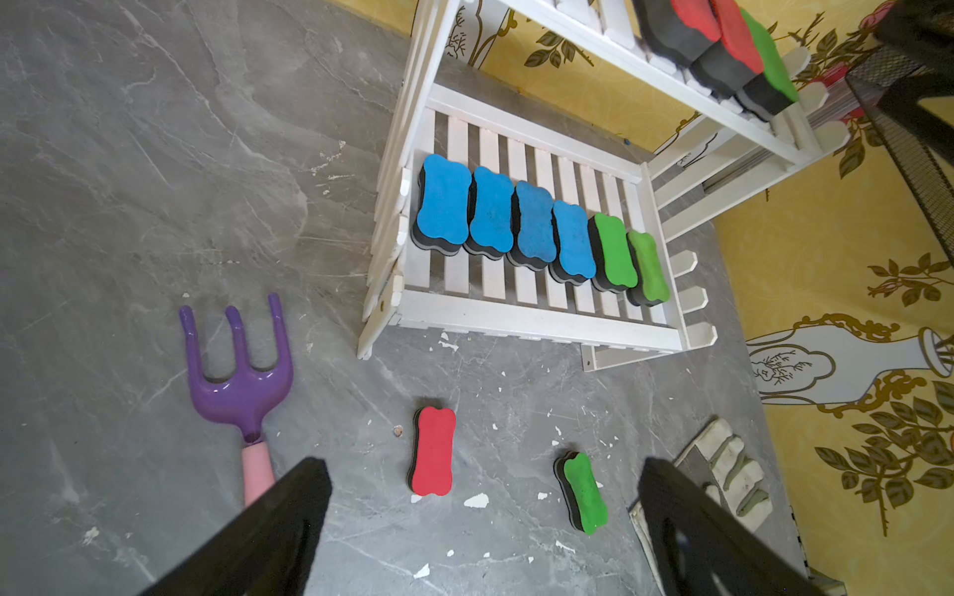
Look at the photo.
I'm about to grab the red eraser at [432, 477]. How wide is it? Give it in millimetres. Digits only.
35
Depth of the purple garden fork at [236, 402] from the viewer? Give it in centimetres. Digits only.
27.2
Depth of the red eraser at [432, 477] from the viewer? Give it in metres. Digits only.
0.303
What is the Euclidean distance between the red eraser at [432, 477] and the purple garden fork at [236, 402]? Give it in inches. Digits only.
6.9
